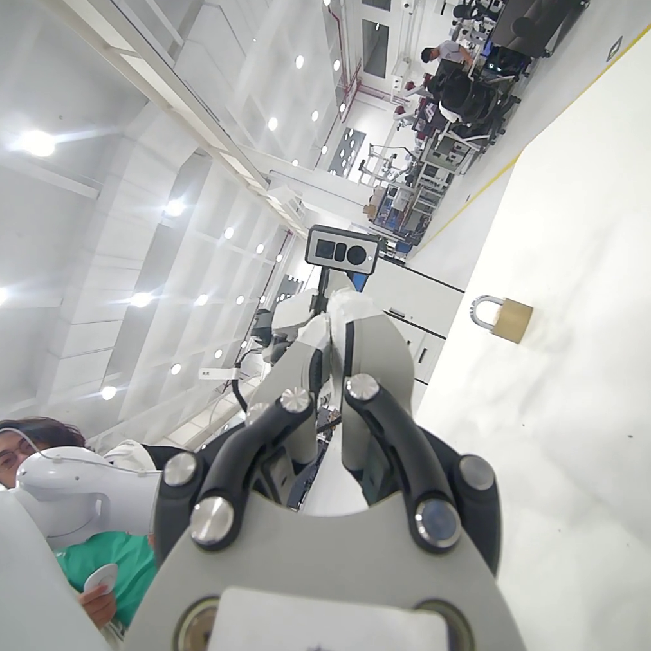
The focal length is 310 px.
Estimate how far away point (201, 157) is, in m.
4.307
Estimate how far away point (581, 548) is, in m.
0.178
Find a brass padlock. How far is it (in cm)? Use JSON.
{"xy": [512, 314], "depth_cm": 34.0}
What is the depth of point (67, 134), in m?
2.596
